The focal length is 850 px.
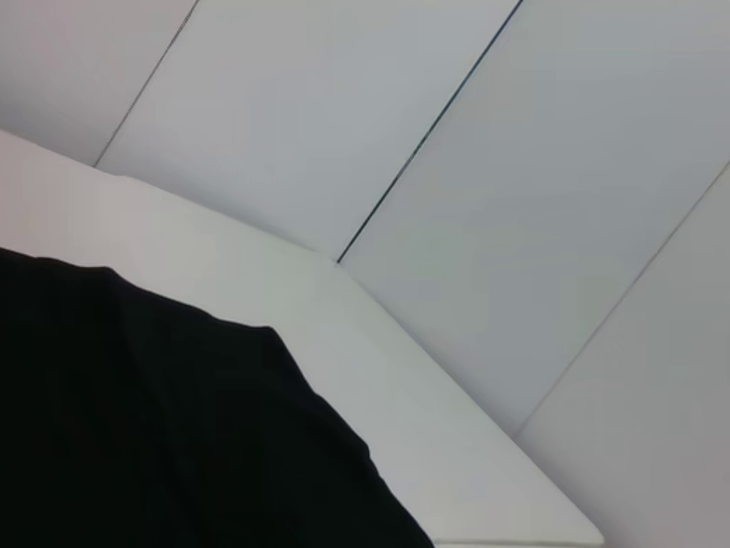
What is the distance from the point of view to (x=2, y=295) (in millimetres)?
588

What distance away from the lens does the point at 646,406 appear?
3.262 feet

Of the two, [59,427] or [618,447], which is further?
[618,447]

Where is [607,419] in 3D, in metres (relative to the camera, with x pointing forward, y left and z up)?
(1.019, -0.288, -0.173)

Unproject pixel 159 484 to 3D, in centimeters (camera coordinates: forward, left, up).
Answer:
(51.5, 12.1, -12.4)

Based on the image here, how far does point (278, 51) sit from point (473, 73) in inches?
11.89

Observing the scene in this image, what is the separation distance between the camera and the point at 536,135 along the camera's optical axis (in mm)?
1149

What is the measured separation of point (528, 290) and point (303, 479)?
0.566 m

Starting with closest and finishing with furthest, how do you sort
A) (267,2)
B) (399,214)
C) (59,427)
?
1. (59,427)
2. (267,2)
3. (399,214)

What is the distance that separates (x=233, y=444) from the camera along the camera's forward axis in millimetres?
606

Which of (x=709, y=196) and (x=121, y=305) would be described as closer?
(x=121, y=305)

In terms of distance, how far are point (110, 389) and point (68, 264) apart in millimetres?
157

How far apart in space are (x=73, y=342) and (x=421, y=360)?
601mm

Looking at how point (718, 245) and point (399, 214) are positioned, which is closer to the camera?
point (718, 245)

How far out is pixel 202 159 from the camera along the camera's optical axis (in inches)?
43.69

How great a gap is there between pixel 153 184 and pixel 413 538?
61.8 centimetres

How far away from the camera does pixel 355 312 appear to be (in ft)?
3.701

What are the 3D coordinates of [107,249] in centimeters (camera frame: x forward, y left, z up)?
(78.9, 23.4, 2.3)

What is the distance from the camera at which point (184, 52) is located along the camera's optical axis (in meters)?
1.031

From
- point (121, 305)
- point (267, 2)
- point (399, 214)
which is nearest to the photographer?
point (121, 305)

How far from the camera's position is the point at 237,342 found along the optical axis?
0.766 metres

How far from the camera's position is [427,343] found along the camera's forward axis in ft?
3.904

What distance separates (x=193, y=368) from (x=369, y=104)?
2.045ft
